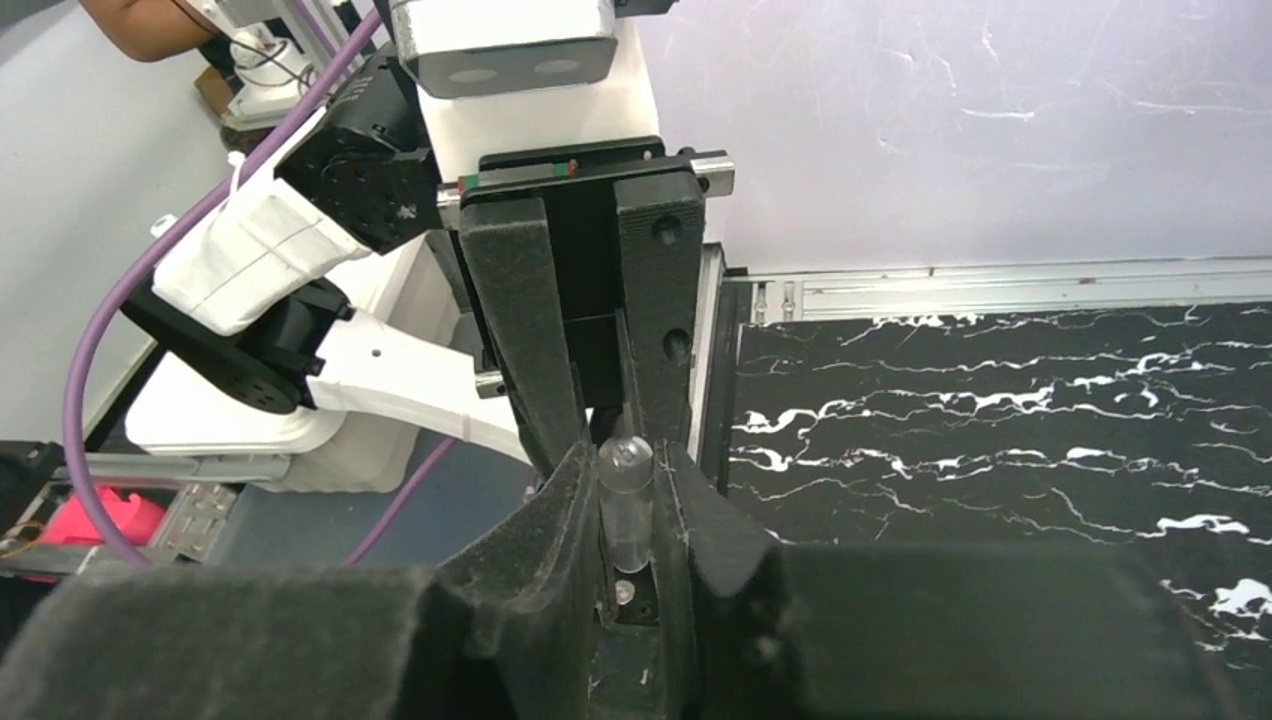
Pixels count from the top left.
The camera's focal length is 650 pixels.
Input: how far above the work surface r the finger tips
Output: 39.0cm
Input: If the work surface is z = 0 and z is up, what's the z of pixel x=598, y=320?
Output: 38.0cm
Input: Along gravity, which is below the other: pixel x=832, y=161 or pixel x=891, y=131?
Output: Pixel x=832, y=161
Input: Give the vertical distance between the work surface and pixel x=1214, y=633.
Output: 0.0cm
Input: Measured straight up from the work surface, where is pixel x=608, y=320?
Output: 37.9cm
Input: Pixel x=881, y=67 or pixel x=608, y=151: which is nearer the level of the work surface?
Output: Pixel x=881, y=67
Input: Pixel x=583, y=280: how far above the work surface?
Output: 39.4cm
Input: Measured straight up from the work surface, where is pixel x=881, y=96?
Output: 17.9cm
